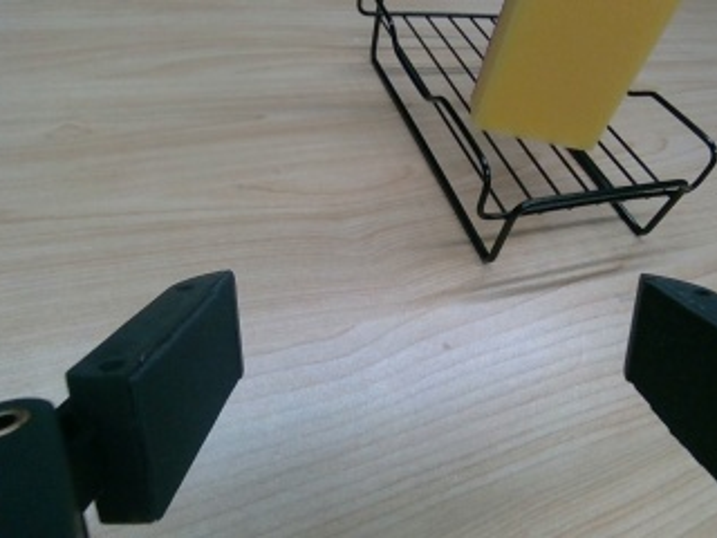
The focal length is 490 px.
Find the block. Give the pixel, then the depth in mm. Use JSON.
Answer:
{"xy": [567, 61], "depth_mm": 222}

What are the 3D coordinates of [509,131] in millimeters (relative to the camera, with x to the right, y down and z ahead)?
(81, -73, 254)

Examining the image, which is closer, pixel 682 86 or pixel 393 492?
pixel 393 492

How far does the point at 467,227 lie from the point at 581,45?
101 millimetres

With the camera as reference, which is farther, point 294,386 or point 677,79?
point 677,79

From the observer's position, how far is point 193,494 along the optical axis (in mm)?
169

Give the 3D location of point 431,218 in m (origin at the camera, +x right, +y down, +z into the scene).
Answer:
(0.040, -0.027, 0.262)

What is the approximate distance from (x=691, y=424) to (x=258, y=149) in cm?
24.8

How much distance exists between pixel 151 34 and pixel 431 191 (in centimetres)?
21.9

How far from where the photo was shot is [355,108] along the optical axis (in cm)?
31.4

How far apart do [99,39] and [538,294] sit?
0.313 meters

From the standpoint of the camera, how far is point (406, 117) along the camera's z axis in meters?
0.311

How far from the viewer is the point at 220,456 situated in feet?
0.583

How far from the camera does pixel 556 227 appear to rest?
0.893ft

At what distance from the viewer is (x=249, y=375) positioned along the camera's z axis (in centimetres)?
19.7

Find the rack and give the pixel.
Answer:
[538, 196]

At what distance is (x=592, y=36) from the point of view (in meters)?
0.212

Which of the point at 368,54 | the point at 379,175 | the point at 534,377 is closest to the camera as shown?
the point at 534,377

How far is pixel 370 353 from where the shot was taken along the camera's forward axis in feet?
0.688
